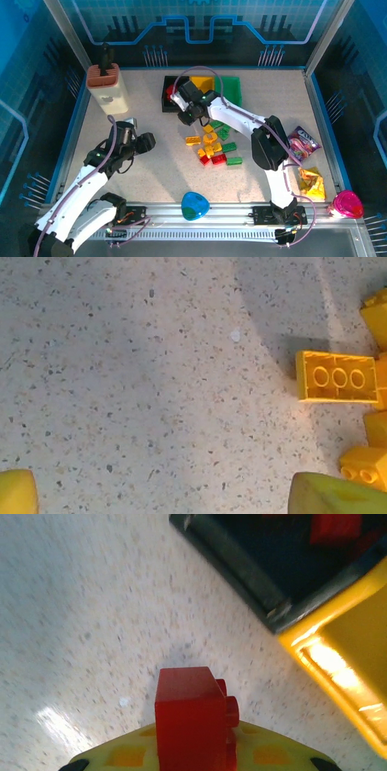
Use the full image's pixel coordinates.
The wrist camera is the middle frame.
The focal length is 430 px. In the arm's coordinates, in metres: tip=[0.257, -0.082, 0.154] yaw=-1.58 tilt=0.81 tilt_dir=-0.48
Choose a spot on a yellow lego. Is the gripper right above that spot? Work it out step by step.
Yellow lego: pixel (338, 377)
Where the gripper would land: (45, 460)
Error right in the picture ≈ 0.187 m
Error up in the picture ≈ 0.052 m
Picture right, in the arm's axes = (cos(yaw), sin(yaw)) = (cos(-1.58), sin(-1.58)) = (-0.009, -1.000)
Picture up, in the arm's axes = (-sin(yaw), cos(yaw)) = (1.000, -0.009)
Move = error right × picture right + error up × picture up = 0.187 × (-0.009, -1.000) + 0.052 × (1.000, -0.009) = (0.050, -0.187) m
Target = tip + move = (0.257, -0.082) + (0.050, -0.187) = (0.307, -0.269) m
Distance to move = √(0.050² + (-0.187)²) = 0.194 m
Lined up (within 0.02 m)? 0.194 ≥ 0.02, so no
